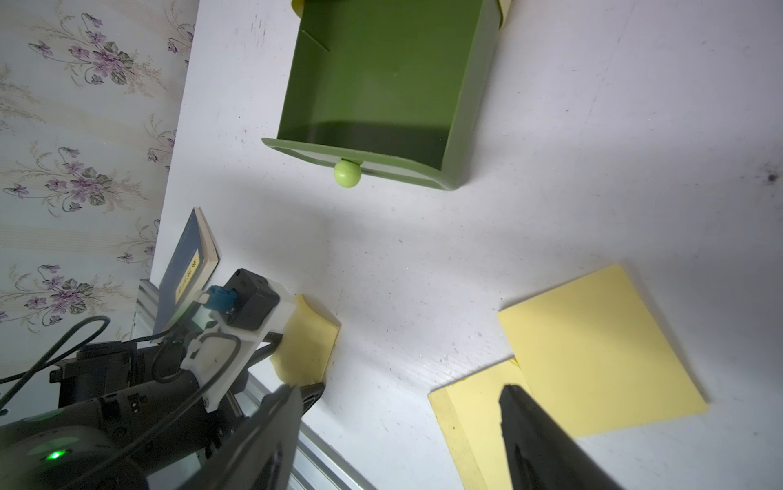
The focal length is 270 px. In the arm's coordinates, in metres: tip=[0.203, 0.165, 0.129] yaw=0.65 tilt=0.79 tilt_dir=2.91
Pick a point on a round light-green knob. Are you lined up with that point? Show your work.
Round light-green knob: pixel (346, 169)
Where the gripper would land if lowered straight down: (489, 337)
Error right in the picture ≈ -0.099 m
Error up in the picture ≈ 0.123 m
Picture right, in the arm's axes = (cos(yaw), sin(yaw)) = (cos(0.65), sin(0.65)) = (0.796, 0.605)
Picture up, in the arm's axes = (-sin(yaw), cos(yaw)) = (-0.605, 0.796)
Move = error right * picture right + error up * picture up = -0.099 * (0.796, 0.605) + 0.123 * (-0.605, 0.796) = (-0.153, 0.038) m
New position = tip + move = (0.203, 0.165) + (-0.153, 0.038) = (0.050, 0.203) m
Distance to move = sqrt((-0.153)^2 + 0.038^2) = 0.158 m
Lined up (within 0.02 m)? 0.158 >= 0.02, so no
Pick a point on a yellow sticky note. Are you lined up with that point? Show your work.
Yellow sticky note: pixel (607, 378)
Where the gripper would land if lowered straight down: (489, 337)
Error right in the picture ≈ 0.068 m
Error up in the picture ≈ -0.014 m
Picture right, in the arm's axes = (cos(yaw), sin(yaw)) = (cos(0.65), sin(0.65)) = (0.796, 0.605)
Picture up, in the arm's axes = (-sin(yaw), cos(yaw)) = (-0.605, 0.796)
Move = error right * picture right + error up * picture up = 0.068 * (0.796, 0.605) + (-0.014) * (-0.605, 0.796) = (0.063, 0.030) m
New position = tip + move = (0.203, 0.165) + (0.063, 0.030) = (0.266, 0.195) m
Distance to move = sqrt(0.063^2 + 0.030^2) = 0.070 m
Lined up (within 0.02 m)? 0.070 >= 0.02, so no
